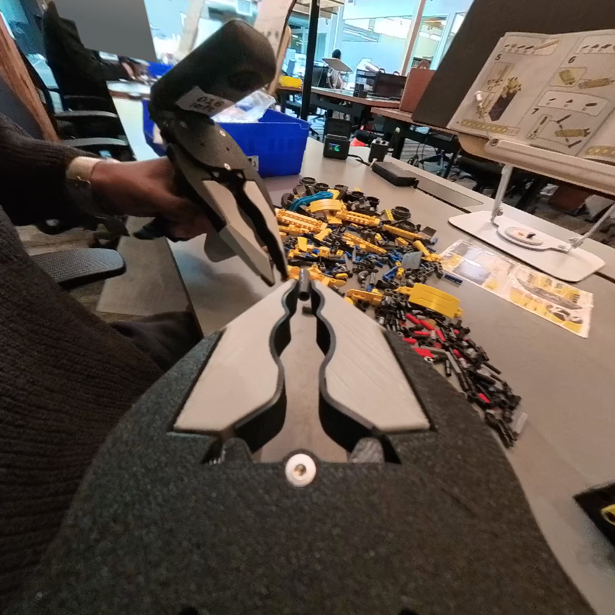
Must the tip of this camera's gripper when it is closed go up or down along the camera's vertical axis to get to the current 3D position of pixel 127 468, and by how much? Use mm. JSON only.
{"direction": "down", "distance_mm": 49}

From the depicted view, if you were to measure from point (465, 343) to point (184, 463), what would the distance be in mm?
276

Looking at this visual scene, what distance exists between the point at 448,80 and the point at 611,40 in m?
0.189

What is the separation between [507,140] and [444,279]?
0.741 feet

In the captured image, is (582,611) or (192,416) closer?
(582,611)

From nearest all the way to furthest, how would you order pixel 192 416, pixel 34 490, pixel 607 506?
pixel 192 416 < pixel 34 490 < pixel 607 506

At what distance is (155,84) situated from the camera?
0.699 feet

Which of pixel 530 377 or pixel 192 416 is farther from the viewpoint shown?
pixel 530 377

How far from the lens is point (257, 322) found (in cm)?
10.0

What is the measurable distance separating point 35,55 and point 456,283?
236.23 inches

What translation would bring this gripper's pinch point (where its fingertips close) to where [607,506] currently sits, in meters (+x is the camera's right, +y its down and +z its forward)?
(0.180, 0.134, 0.002)

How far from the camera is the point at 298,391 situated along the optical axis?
205 mm

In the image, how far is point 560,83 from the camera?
33.9 centimetres

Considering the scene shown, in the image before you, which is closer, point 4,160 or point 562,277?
point 4,160

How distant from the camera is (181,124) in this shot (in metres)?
0.213

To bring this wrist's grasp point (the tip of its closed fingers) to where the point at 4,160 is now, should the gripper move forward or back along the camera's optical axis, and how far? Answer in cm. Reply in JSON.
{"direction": "forward", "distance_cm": 6.9}

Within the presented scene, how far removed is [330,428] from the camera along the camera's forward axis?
3.02 inches

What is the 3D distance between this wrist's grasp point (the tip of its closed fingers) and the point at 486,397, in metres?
0.187

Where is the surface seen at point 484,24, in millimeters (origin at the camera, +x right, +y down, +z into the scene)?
(272, -435, 397)

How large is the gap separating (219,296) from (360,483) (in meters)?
0.252

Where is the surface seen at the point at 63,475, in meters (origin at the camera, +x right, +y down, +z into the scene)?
(-0.146, 0.100, 0.154)

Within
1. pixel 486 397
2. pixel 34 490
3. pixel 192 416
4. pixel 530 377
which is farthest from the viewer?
pixel 530 377

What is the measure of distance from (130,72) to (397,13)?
5844 mm

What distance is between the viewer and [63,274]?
36.2 centimetres

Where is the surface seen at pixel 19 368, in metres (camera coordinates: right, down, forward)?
(-0.155, 0.033, 0.139)

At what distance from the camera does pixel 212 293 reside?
276 mm

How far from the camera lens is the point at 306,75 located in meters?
1.468
